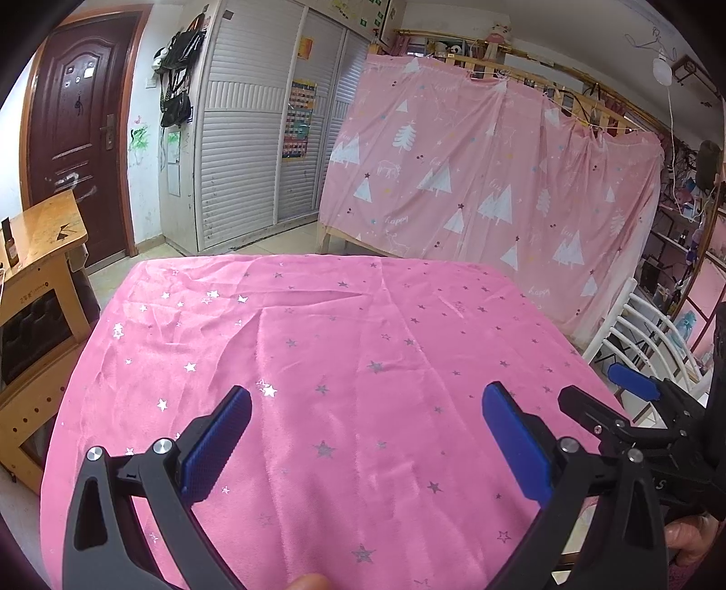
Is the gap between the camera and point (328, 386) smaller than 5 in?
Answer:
No.
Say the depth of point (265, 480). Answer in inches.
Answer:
Roughly 5.4 in.
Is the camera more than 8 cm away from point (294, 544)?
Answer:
Yes.
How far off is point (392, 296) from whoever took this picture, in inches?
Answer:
Roughly 12.8 in.
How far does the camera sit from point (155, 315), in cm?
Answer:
Roughly 22.1 cm.
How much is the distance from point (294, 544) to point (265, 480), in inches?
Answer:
Roughly 1.7 in.
